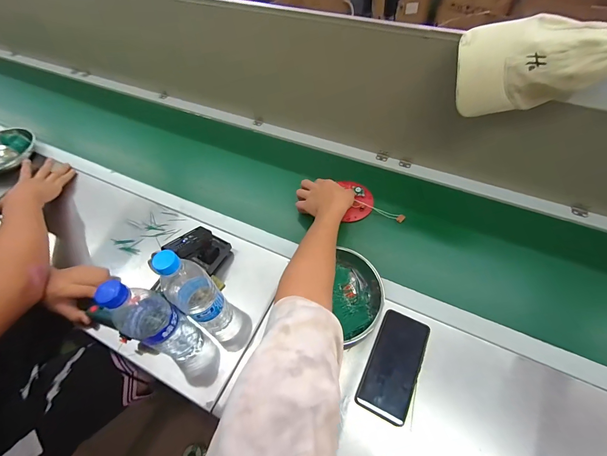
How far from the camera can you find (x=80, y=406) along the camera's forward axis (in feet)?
2.141

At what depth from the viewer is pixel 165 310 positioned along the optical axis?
0.427 meters

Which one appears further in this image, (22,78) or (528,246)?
(22,78)

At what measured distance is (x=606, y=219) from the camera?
61.4 centimetres

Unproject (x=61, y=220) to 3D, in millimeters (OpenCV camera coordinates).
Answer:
(-612, -18, 734)

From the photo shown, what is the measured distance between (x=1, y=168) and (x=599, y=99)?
1.434 m

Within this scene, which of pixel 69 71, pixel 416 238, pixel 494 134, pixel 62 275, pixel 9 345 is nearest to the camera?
pixel 62 275

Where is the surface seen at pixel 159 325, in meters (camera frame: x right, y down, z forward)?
(-0.201, 0.137, 0.406)

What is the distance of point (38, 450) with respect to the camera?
1.931 ft

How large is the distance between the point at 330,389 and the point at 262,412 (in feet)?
0.207

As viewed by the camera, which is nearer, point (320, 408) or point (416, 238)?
point (320, 408)

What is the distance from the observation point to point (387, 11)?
1108 mm

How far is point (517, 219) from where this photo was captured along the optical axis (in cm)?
71.3

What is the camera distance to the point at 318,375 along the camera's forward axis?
0.267 m

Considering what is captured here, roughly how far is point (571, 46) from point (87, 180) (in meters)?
1.078

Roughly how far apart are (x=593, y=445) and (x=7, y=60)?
2055mm

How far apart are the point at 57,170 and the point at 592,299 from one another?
55.84 inches

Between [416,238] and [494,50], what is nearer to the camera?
[494,50]

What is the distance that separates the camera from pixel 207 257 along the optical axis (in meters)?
0.575

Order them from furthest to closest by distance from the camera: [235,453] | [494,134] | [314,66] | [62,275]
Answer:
[314,66] > [494,134] > [62,275] > [235,453]

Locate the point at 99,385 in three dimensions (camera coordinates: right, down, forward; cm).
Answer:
(-48.4, 37.4, 69.0)

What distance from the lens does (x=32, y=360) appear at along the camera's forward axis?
2.096 ft

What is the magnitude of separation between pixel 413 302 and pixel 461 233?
1.185ft
